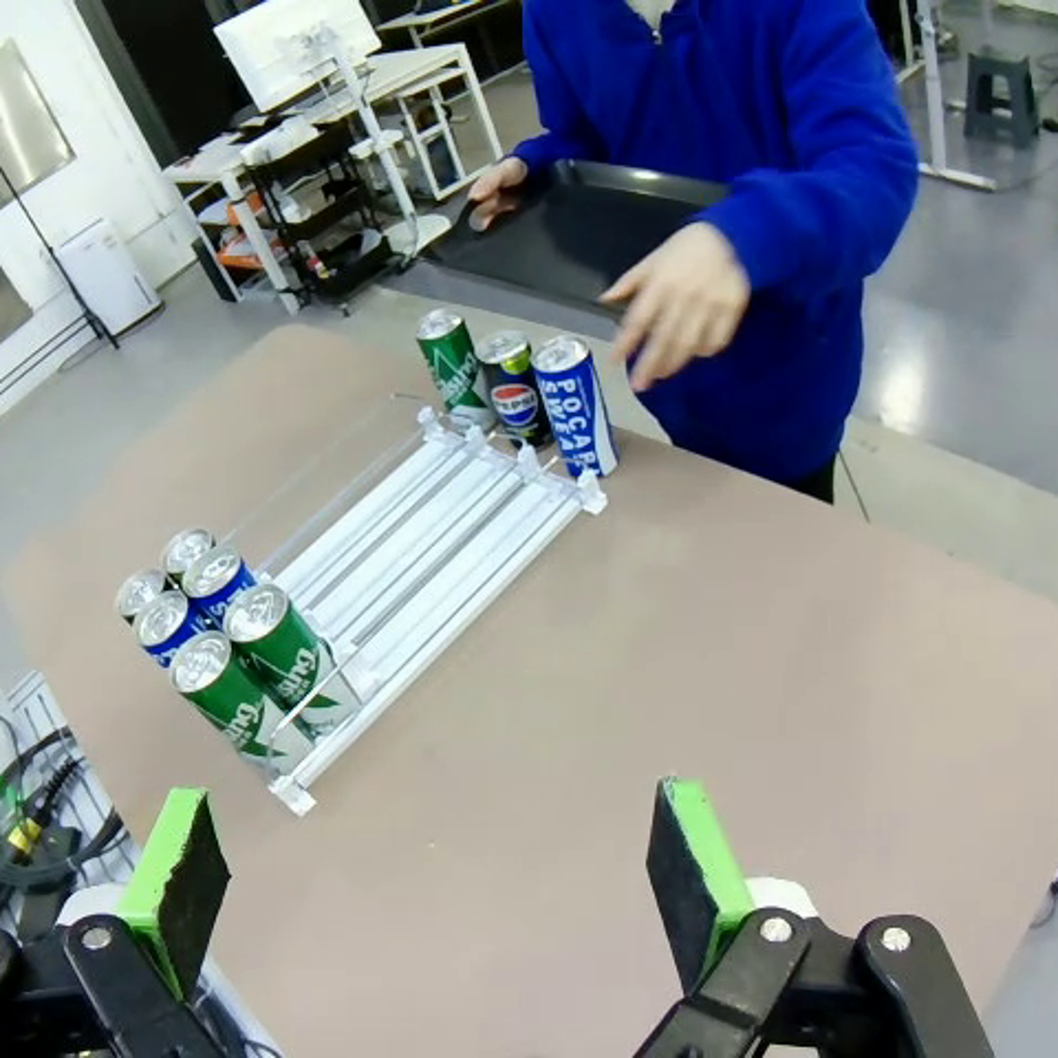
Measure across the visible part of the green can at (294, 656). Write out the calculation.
Real span: about 5.0 cm
Endpoints: (264, 680), (317, 638)
Span in the image = sqrt((317 - 264)^2 + (680 - 638)^2) = 68 px
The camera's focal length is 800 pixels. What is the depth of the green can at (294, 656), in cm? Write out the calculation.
Distance = focal length * real span / span in the image = 800 * 5.0 / 68 = 58.8 cm
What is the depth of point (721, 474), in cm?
68.3
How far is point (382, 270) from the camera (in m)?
3.228
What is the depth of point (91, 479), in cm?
296.4
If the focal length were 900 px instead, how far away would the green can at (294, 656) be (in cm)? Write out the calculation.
Distance = focal length * real span / span in the image = 900 * 5.0 / 68 = 66.2 cm
